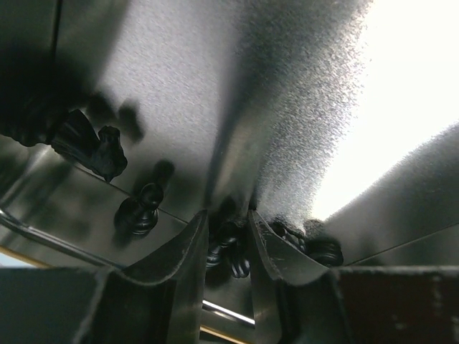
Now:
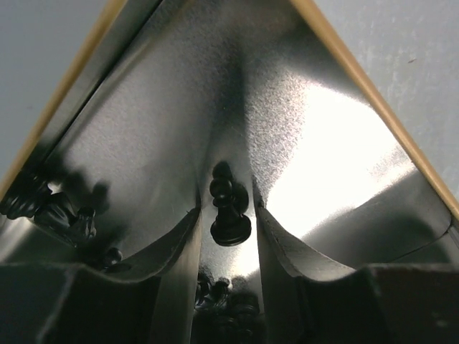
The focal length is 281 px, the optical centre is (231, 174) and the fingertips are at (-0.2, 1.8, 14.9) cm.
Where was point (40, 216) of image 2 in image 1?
[54, 138]
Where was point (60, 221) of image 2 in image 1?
[80, 144]
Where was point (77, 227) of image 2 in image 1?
[103, 154]
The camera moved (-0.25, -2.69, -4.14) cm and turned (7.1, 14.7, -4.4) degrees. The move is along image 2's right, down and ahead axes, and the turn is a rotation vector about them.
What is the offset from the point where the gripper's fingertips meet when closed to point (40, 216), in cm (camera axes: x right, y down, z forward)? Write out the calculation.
Same point in image 1: (54, 138)
Lens distortion: small
Without the rotation = (54, 138) rotated by (-7.1, -14.7, 4.4) degrees = (-63, 149)
Parallax in x = -63 - 40 = -103 px
Pixels from centre = -63 - 231 = -294 px
Depth = (focal length * move right - pixels from centre * move ahead) / parallax = (281 * (-0.25) - (-294) * (-4.14)) / (-103) = (-70.25 - 1217.16) / (-103) = -1287.41 / (-103) = 12.5 cm
Right of the camera = (x - centre x) * depth / focal length = (40 - 231) * 12.5 / 281 = -8.5 cm
Down from the camera = (y - centre y) * depth / focal length = (216 - 174) * 12.5 / 281 = 1.9 cm
From the fingertips = (right, down, depth) - fingertips = (-8.5, 1.9, 12.5) - (-0.2, 1.8, 14.9) = (-8.3, 0.1, -2.4) cm
Between the fingers? no
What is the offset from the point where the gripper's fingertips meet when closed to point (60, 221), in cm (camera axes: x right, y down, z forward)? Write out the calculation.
Same point in image 1: (80, 144)
Lens distortion: small
Without the rotation = (80, 144) rotated by (-7.1, -14.7, 4.4) degrees = (-26, 160)
Parallax in x = -26 - 60 = -86 px
Pixels from centre = -26 - 231 = -257 px
Depth = (focal length * move right - pixels from centre * move ahead) / parallax = (281 * (-0.25) - (-257) * (-4.14)) / (-86) = (-70.25 - 1063.98) / (-86) = -1134.23 / (-86) = 13.2 cm
Right of the camera = (x - centre x) * depth / focal length = (60 - 231) * 13.2 / 281 = -8.0 cm
Down from the camera = (y - centre y) * depth / focal length = (221 - 174) * 13.2 / 281 = 2.2 cm
From the fingertips = (right, down, depth) - fingertips = (-8.0, 2.2, 13.2) - (-0.2, 1.8, 14.9) = (-7.8, 0.4, -1.7) cm
Between the fingers? no
